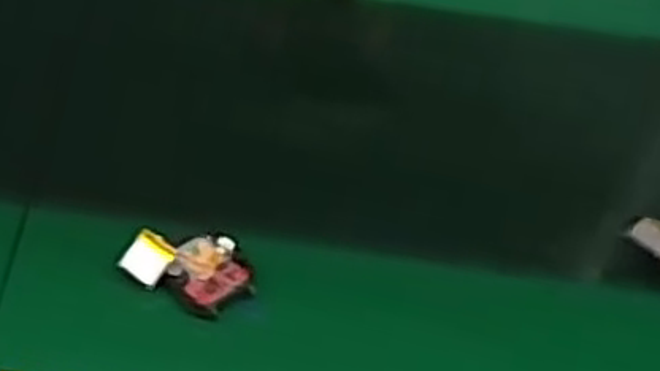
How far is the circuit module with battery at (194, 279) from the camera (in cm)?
50.3
